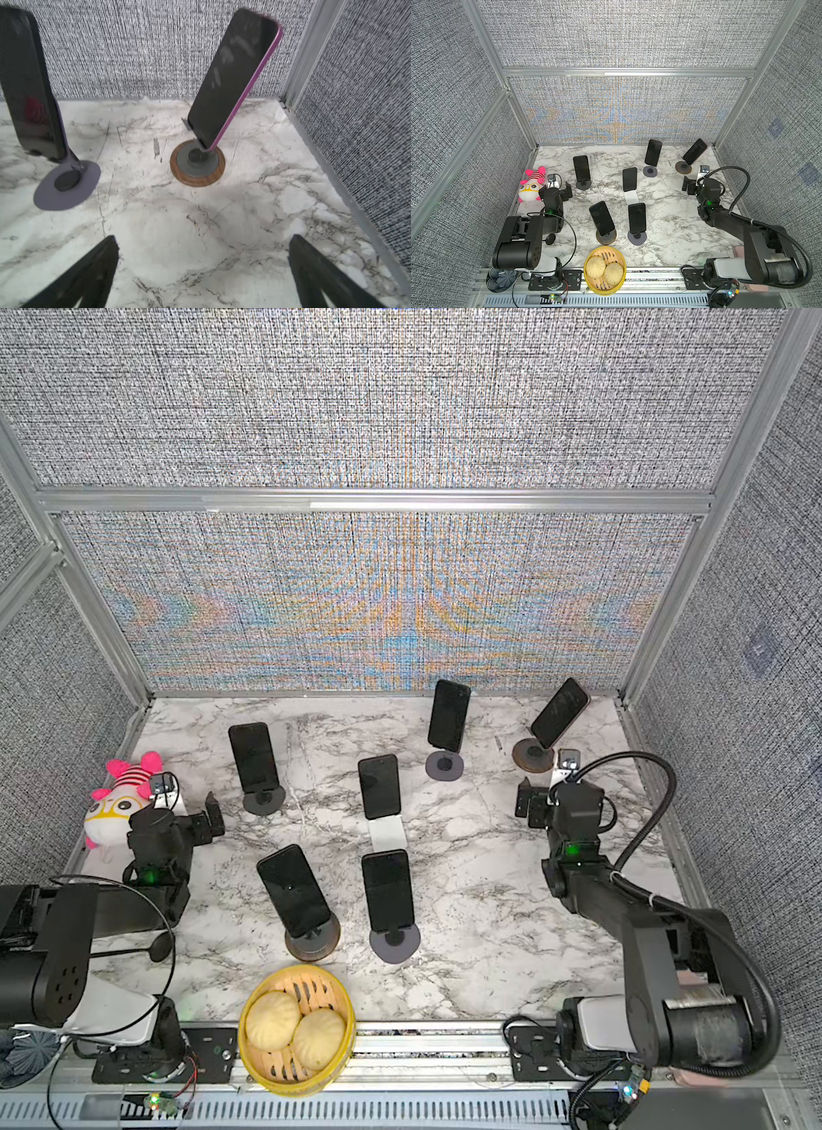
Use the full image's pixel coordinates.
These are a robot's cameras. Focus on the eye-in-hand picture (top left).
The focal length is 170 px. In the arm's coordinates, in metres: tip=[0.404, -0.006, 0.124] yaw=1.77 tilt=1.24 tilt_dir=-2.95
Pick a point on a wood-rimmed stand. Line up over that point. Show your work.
Wood-rimmed stand: at (197, 165)
Spot straight below the gripper: (194, 284)
Gap right in the picture: about 0.000 m
Gap up in the picture: about 0.146 m
Picture right, in the arm's axes = (cos(yaw), sin(yaw)) = (cos(1.77), sin(1.77)) = (-0.198, 0.980)
Picture up, in the arm's axes = (-sin(yaw), cos(yaw)) = (-0.980, -0.198)
Move = gap right * picture right + gap up * picture up = 0.000 * (-0.198, 0.980) + 0.146 * (-0.980, -0.198) = (-0.143, -0.029) m
Goal = tip + move = (0.404, -0.006) + (-0.143, -0.029) = (0.261, -0.035) m
Distance to move = sqrt((-0.143)^2 + (-0.029)^2) = 0.146 m
Lined up before moving (within 0.02 m)? 0.146 >= 0.02, so no
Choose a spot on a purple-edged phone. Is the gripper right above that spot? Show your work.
Purple-edged phone: at (232, 77)
Spot straight below the gripper: (194, 284)
Gap right in the picture: about 0.035 m
Gap up in the picture: about 0.160 m
Picture right, in the arm's axes = (cos(yaw), sin(yaw)) = (cos(1.77), sin(1.77)) = (-0.198, 0.980)
Picture up, in the arm's axes = (-sin(yaw), cos(yaw)) = (-0.980, -0.198)
Move = gap right * picture right + gap up * picture up = 0.035 * (-0.198, 0.980) + 0.160 * (-0.980, -0.198) = (-0.164, 0.003) m
Goal = tip + move = (0.404, -0.006) + (-0.164, 0.003) = (0.240, -0.003) m
Distance to move = sqrt((-0.164)^2 + 0.003^2) = 0.164 m
Lined up (within 0.02 m)? 0.164 >= 0.02, so no
